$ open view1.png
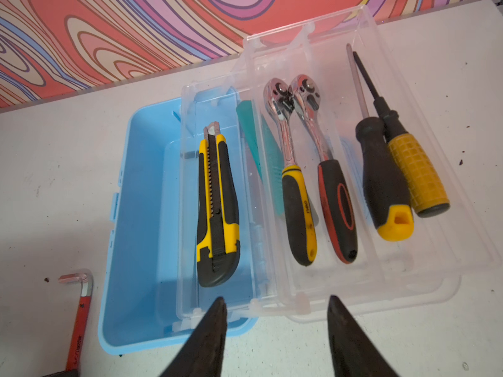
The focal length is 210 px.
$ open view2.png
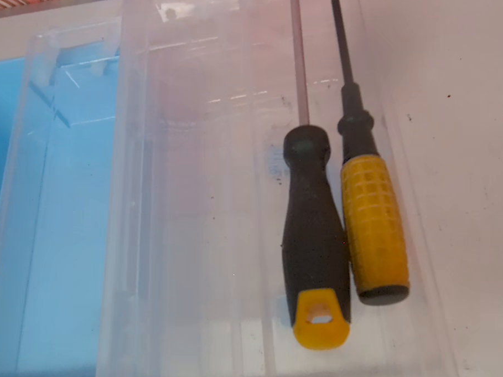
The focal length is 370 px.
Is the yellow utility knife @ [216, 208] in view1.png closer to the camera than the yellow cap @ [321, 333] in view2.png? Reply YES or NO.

NO

